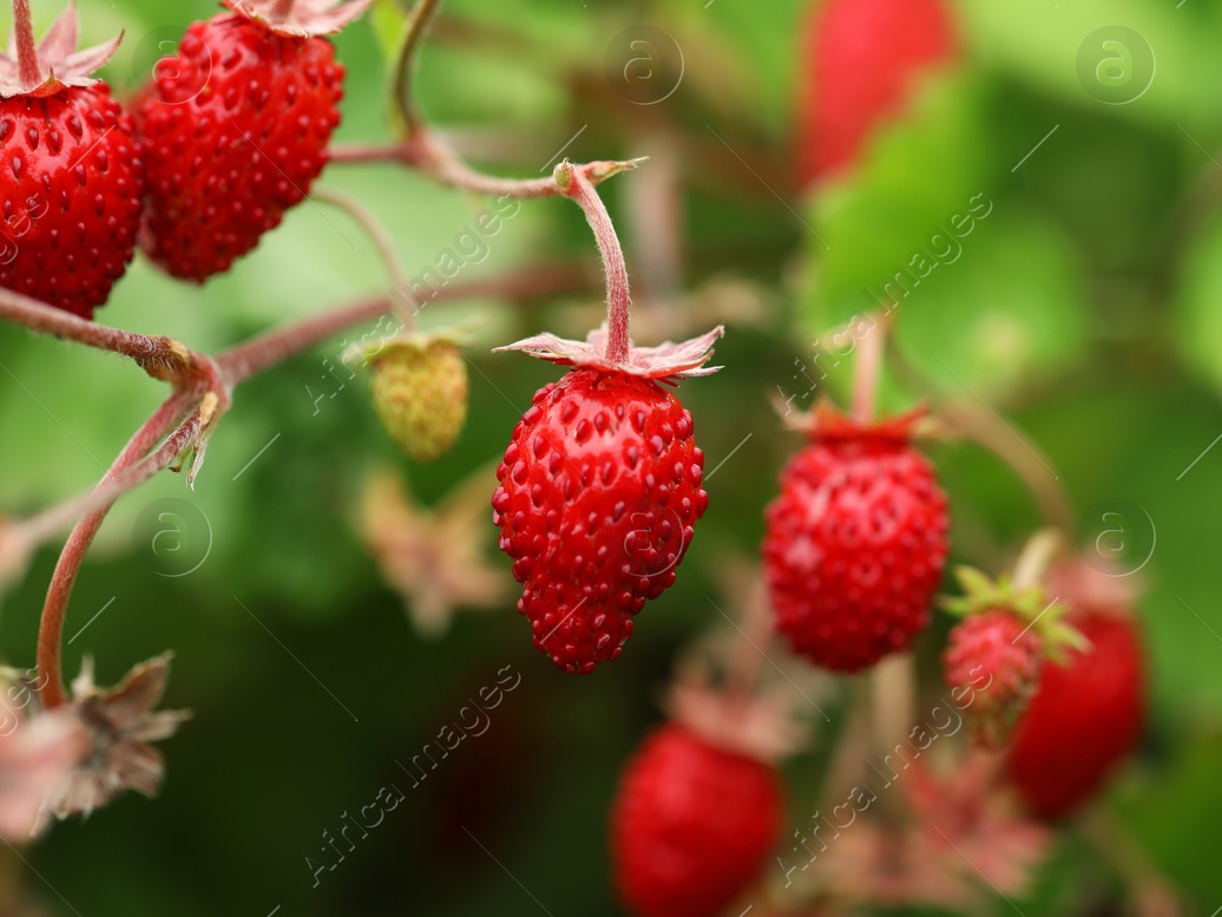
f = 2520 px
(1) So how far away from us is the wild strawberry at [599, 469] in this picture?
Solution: Close to 4.4 inches.
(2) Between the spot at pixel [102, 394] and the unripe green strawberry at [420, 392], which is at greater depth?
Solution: That would be the spot at pixel [102, 394].
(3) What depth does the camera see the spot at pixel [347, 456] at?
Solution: Approximately 6.3 inches.
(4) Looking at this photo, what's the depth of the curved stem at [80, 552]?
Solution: Looks like 4.5 inches.
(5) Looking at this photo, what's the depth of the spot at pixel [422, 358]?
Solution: The camera is 4.9 inches from the spot at pixel [422, 358].
